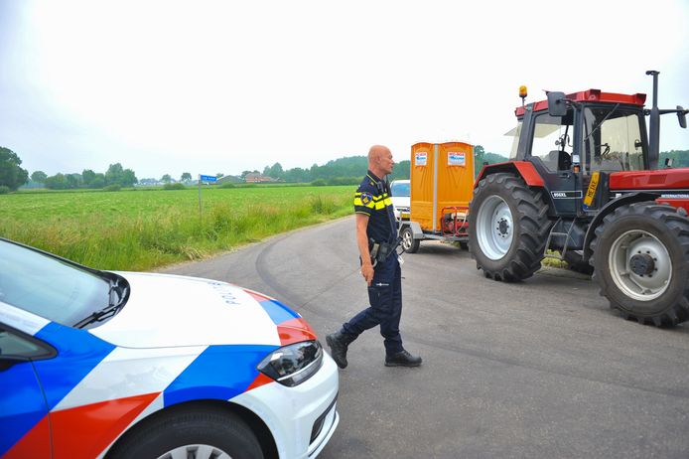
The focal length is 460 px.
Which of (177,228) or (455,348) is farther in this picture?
(177,228)

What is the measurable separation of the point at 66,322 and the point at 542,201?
6524 mm

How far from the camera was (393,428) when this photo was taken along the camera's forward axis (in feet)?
9.80

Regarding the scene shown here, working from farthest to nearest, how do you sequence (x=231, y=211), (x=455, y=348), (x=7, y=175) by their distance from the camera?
(x=7, y=175), (x=231, y=211), (x=455, y=348)

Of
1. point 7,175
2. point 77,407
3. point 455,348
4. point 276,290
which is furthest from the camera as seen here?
point 7,175

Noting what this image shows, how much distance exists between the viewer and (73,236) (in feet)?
29.1

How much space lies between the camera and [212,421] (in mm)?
1973

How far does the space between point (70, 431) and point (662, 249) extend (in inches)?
216

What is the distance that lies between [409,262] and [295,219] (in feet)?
33.6

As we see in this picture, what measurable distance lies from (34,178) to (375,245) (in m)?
75.8

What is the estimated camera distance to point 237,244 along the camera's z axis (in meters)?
12.6

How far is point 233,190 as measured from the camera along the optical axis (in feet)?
235

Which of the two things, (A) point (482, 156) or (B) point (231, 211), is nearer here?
(A) point (482, 156)

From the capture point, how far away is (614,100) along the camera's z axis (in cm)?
642

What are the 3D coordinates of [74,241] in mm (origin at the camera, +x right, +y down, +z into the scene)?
(-5043, 232, 8672)

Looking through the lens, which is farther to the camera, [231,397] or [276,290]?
[276,290]

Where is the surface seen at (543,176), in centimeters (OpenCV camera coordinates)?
(301, -80, 701)

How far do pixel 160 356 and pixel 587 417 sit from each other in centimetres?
272

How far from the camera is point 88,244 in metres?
8.82

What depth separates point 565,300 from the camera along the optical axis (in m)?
6.01

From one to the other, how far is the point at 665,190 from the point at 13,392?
623cm

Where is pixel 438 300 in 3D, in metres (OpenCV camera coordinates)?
(1.25, 0.95, 6.18)

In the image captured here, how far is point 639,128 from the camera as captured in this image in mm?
6586
